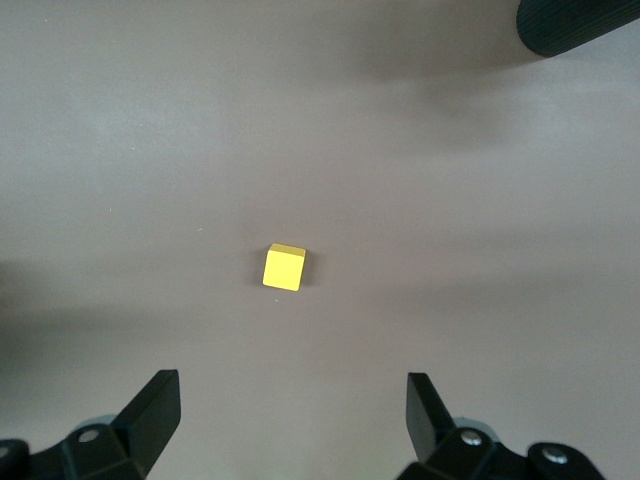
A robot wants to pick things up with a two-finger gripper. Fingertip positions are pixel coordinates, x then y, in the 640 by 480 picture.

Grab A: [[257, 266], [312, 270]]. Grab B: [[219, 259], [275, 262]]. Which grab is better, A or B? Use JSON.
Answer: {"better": "A", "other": "finger_hits_object"}

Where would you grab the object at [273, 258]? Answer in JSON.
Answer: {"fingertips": [[261, 260], [309, 269]]}

